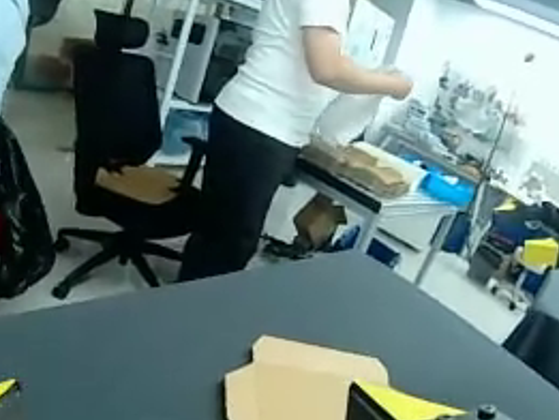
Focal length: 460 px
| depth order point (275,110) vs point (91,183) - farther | point (91,183) |
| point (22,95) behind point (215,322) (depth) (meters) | 3.37 |
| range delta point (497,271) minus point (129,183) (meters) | 1.92 |
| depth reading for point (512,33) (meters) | 4.15 |
